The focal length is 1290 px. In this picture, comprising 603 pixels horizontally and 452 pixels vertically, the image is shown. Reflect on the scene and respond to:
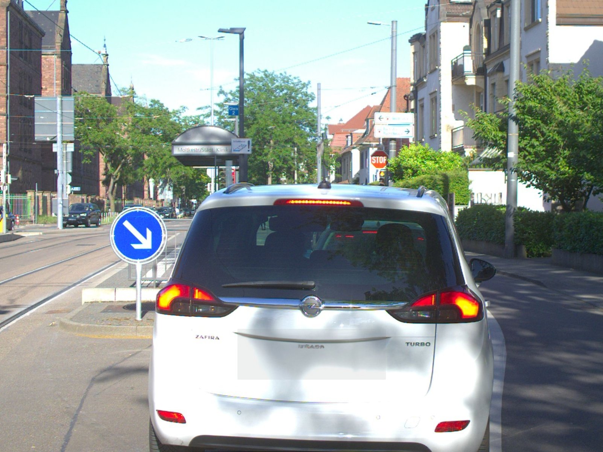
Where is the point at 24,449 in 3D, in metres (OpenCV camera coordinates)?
(-1.71, 1.37, 7.96)

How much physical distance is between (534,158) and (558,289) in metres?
11.1

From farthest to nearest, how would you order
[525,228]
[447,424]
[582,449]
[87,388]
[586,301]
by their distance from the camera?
1. [525,228]
2. [586,301]
3. [87,388]
4. [582,449]
5. [447,424]

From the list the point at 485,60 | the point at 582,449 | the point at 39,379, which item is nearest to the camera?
the point at 582,449

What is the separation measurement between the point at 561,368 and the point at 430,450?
6.64 meters

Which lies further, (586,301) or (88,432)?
(586,301)

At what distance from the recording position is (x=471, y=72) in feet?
214

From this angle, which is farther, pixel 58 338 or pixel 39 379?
pixel 58 338

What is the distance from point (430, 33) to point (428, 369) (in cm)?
6993

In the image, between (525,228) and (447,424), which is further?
(525,228)

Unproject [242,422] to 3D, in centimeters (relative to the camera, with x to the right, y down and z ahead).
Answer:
(-28, 93, 619)

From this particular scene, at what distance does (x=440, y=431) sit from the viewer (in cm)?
616

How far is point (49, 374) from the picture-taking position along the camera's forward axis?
37.7 ft

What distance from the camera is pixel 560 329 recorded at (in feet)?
53.5

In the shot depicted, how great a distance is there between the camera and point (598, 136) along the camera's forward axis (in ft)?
98.5

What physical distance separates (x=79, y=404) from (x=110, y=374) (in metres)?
1.63

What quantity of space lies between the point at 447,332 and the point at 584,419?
377cm

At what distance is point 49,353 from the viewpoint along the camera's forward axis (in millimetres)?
13006

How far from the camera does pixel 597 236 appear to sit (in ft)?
92.0

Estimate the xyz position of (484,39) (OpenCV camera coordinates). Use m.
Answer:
(9.43, -9.52, 66.44)

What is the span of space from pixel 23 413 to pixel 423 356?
4138 mm

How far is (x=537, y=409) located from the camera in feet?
33.1

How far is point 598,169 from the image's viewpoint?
30.5 metres
